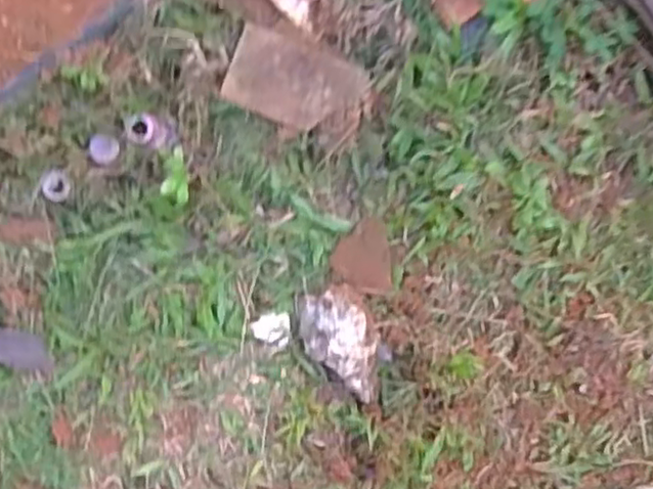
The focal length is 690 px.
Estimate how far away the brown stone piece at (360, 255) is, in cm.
76.4
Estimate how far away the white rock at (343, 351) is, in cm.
75.8
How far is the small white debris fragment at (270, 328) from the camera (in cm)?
77.6
